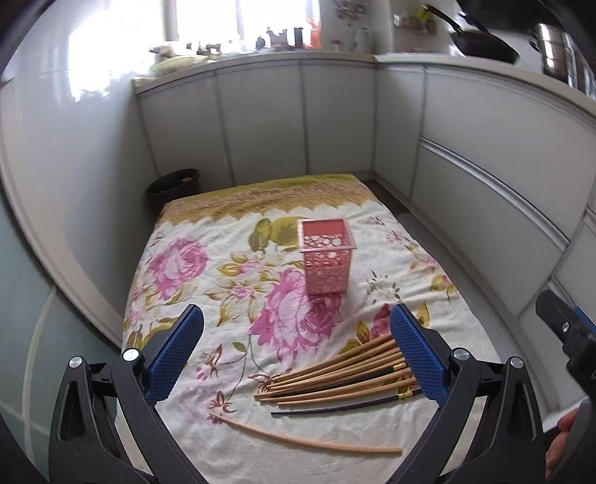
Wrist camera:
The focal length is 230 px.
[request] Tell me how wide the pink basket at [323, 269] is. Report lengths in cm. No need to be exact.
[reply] 7 cm wide.
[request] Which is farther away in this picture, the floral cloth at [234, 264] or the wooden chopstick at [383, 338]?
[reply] The floral cloth is further.
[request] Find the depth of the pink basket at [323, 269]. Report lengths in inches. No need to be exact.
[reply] It's about 13 in away.
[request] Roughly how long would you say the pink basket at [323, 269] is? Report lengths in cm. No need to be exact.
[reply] Roughly 12 cm at its longest.
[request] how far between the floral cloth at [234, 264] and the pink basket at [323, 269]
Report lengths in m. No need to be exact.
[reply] Around 0.19 m, point to point.
